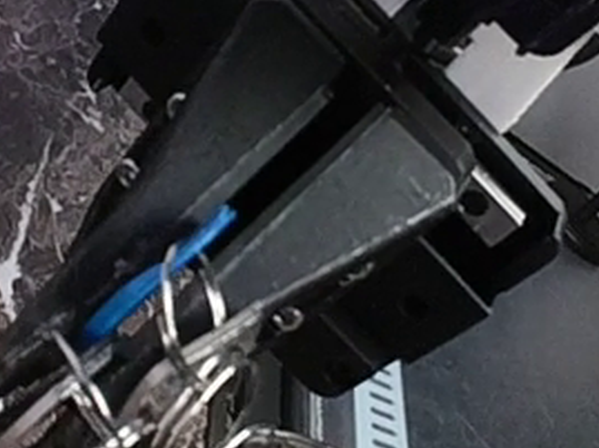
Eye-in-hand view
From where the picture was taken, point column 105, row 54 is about 17.6 centimetres away.
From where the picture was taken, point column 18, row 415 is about 9.2 centimetres away.
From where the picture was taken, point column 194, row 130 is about 11.5 centimetres away.
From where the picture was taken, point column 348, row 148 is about 12.3 centimetres away.
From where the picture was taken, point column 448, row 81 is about 15.0 centimetres away.
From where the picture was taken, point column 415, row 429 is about 43.9 centimetres away.
